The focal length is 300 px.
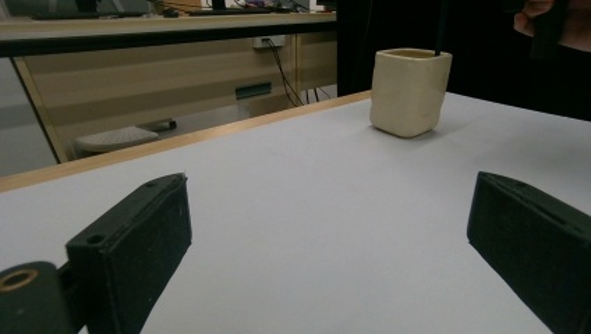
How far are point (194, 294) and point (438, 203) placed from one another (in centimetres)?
22.6

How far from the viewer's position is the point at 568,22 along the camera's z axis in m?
0.345

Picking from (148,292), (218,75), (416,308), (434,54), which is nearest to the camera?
(148,292)

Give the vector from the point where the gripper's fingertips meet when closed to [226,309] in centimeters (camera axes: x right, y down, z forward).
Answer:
(-5.3, 8.2, 7.6)

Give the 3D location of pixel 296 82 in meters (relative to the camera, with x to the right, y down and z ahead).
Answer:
(0.001, -0.477, 1.705)

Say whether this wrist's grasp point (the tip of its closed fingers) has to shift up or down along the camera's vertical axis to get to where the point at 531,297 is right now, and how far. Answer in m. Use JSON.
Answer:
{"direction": "down", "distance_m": 0.024}

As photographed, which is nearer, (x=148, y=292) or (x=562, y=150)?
(x=148, y=292)

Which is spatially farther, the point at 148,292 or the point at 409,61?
the point at 409,61

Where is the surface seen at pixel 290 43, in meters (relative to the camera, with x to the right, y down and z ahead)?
(-0.028, -0.649, 1.585)

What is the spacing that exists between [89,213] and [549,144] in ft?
1.807

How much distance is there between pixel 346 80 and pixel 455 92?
0.589m

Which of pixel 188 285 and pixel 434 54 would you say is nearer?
pixel 188 285

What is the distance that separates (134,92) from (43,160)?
0.428 metres

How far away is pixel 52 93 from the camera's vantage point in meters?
1.120

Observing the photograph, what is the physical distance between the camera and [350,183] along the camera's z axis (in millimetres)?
323

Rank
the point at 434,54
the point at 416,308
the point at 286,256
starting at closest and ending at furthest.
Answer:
the point at 416,308
the point at 286,256
the point at 434,54

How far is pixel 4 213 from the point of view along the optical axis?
281 mm

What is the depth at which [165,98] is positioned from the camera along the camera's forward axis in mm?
1360

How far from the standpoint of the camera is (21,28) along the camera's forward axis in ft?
3.206

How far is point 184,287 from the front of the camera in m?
0.205

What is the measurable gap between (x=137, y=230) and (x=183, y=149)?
14.01 inches

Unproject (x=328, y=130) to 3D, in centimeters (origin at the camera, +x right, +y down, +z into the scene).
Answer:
(4.9, -5.6, 45.8)

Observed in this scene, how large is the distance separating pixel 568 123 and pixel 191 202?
56.4 cm

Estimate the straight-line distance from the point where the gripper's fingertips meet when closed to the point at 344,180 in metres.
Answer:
0.218

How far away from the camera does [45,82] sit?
1.093m

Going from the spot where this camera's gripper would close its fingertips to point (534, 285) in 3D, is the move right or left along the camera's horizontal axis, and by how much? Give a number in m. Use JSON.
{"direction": "right", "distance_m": 0.048}

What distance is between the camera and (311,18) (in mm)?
1364
